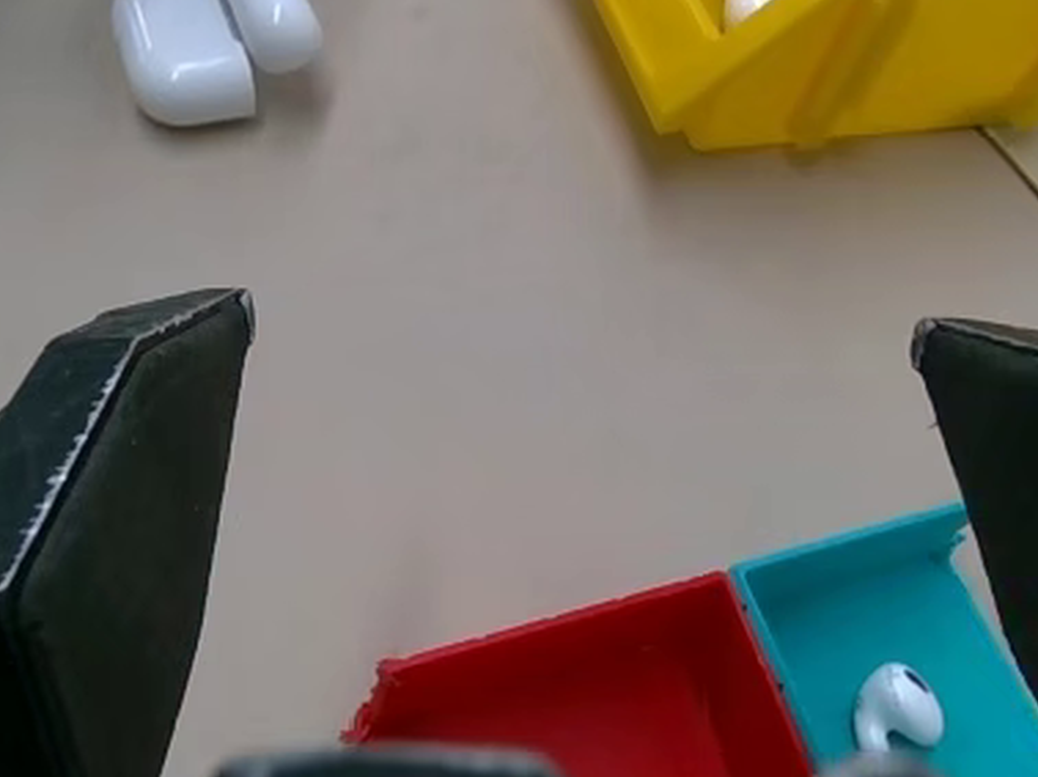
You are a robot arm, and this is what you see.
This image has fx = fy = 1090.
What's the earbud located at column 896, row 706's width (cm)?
approximately 1.7 centimetres
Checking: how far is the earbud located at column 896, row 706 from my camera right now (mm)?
approximately 212 millimetres
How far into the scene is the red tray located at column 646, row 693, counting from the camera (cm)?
approximately 21.4 centimetres
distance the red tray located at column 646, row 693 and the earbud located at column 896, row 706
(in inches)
approximately 1.9 inches
